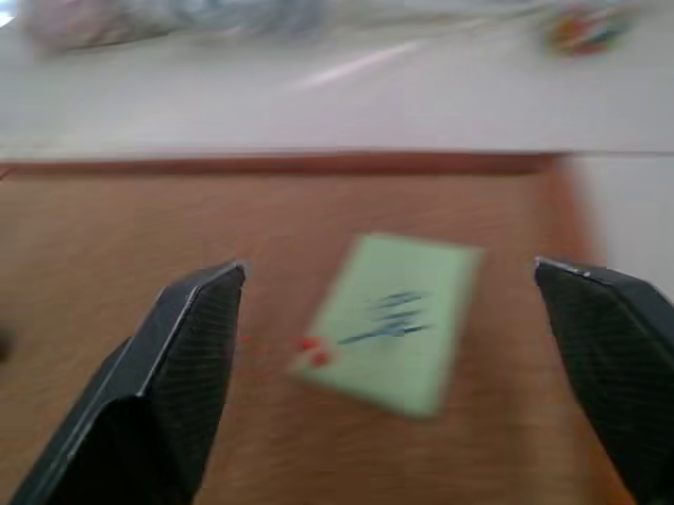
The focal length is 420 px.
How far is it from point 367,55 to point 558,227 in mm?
246

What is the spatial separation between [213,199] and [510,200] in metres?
0.156

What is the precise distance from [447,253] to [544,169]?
76 mm

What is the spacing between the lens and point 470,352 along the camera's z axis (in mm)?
145

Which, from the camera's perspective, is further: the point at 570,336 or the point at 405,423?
the point at 405,423

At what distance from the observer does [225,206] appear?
0.751 feet

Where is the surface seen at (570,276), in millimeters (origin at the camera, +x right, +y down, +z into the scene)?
(49, 5, 85)

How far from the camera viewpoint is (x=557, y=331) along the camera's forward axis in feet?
0.301

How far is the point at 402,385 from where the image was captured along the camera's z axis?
0.141 meters

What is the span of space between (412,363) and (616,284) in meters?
0.084

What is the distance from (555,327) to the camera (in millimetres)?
93

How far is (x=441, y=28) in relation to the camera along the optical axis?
0.367 metres

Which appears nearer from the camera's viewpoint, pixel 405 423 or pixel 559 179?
pixel 405 423

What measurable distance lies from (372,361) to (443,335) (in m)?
0.028

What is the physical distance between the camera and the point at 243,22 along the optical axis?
0.425 m

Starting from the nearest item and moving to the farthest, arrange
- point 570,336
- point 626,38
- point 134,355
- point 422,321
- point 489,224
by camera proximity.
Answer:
point 134,355 < point 570,336 < point 422,321 < point 489,224 < point 626,38

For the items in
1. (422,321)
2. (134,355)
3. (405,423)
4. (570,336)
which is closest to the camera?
(134,355)

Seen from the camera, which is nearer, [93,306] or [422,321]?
[422,321]

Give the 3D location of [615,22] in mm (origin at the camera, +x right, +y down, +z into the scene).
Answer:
(205, -166, 299)

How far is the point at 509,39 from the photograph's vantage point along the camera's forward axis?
331 millimetres

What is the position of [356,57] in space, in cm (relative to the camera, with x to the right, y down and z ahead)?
(2.0, -16.6, 35.5)

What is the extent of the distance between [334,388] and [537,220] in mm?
117

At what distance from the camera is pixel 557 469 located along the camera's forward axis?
0.115 meters
